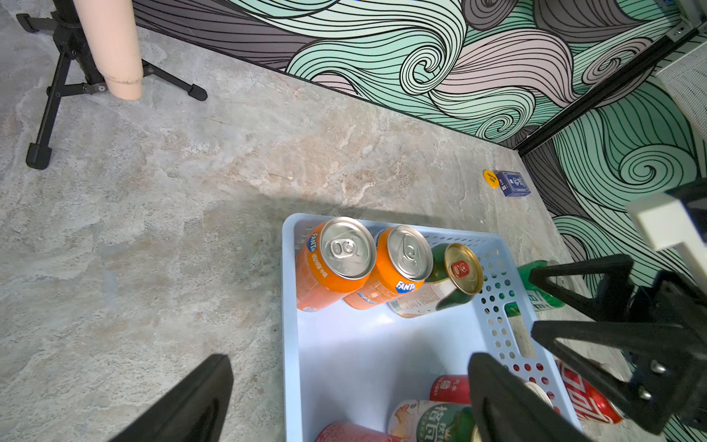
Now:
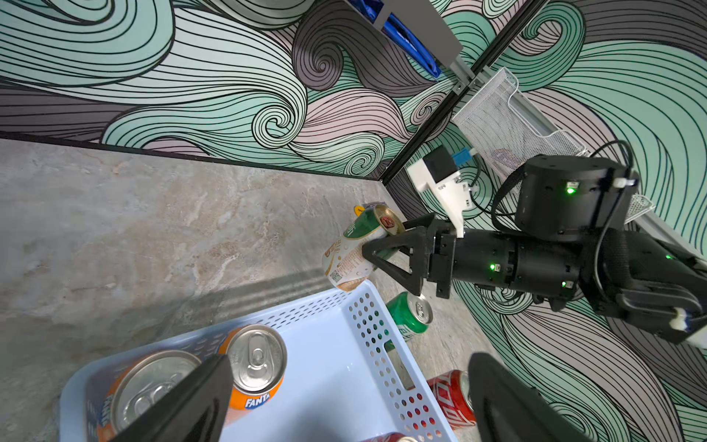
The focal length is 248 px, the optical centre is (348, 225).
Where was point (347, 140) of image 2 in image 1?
[493, 94]
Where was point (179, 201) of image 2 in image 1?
[335, 127]
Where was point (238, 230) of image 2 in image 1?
[377, 163]
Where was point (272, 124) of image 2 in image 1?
[420, 67]
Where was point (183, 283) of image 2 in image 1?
[335, 192]
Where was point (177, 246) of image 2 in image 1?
[332, 163]
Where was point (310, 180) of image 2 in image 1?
[442, 133]
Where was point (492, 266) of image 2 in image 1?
moved
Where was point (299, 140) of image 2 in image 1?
[441, 89]
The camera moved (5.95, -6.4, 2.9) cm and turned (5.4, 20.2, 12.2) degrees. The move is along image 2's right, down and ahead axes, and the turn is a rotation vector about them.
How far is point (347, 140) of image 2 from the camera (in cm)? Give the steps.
In image 1: (493, 94)
Lens distortion: small, but non-square pixels can throw off triangulation
Estimated depth ≈ 68.9 cm
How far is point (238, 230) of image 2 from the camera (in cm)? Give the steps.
In image 1: (377, 163)
Lens distortion: small
Corrected for the turn = (377, 163) rotated by (-5.4, -20.2, -12.2) degrees = (278, 191)
Parallax in x = 278 - 238 = 40 px
Pixels from centre = 278 - 348 = -70 px
Depth = (focal length × move right - pixels from centre × move ahead) / parallax = (248 × 5.95 - (-70) × 2.9) / 40 = (1475.6 - (-203)) / 40 = 1678.6 / 40 = 42.0 cm
